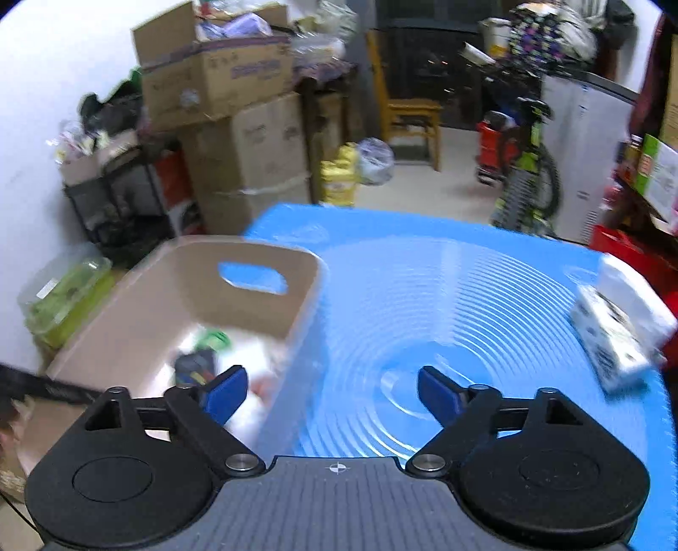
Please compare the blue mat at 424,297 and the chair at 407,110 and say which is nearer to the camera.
The blue mat.
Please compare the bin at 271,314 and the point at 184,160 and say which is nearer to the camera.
The bin at 271,314.
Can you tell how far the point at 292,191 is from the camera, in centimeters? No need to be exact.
About 116 centimeters.
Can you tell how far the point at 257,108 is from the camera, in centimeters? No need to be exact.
About 83 centimeters.
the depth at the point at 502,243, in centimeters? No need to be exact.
About 48 centimeters.
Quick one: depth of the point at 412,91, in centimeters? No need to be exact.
About 252 centimeters.
